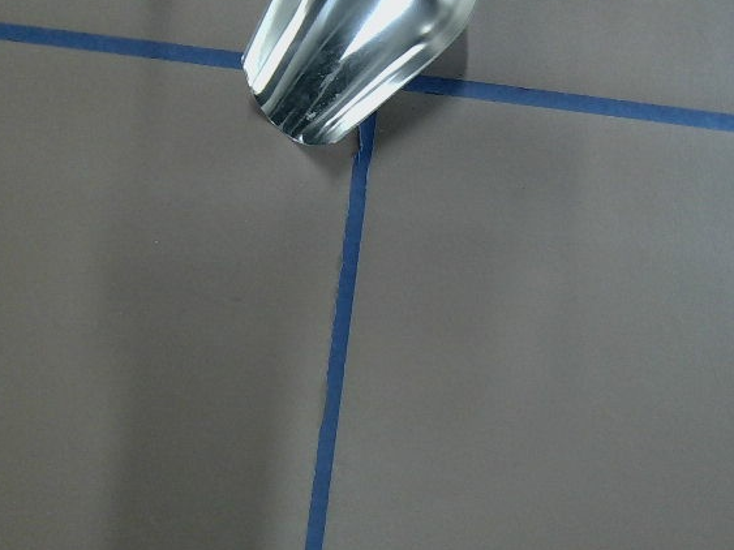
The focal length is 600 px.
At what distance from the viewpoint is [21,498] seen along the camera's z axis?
358mm

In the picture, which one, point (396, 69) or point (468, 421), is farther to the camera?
point (468, 421)

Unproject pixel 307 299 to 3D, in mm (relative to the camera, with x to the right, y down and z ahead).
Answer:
(-35, 14, 354)

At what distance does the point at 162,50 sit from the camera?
0.352m

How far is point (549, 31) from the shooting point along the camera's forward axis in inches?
13.73

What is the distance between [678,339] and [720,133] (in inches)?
4.89

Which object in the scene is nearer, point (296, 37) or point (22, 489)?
point (296, 37)

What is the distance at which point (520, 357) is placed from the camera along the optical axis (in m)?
0.353

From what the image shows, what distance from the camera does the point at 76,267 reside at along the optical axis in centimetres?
35.6

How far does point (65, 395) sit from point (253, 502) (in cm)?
12.6

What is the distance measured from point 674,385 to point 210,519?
283 mm

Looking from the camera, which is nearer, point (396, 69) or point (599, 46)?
point (396, 69)

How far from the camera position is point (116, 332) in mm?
356

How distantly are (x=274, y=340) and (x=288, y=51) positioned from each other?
165 millimetres

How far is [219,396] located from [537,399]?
0.186 meters

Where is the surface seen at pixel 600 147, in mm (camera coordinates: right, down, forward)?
(137, -75, 350)

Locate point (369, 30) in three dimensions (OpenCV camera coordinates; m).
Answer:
(0.001, -0.134, 0.327)

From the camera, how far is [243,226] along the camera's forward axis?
35.4 centimetres

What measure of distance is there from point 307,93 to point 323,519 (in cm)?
24.6

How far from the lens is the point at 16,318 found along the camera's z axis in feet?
1.170

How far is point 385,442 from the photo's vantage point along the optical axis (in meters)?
0.355
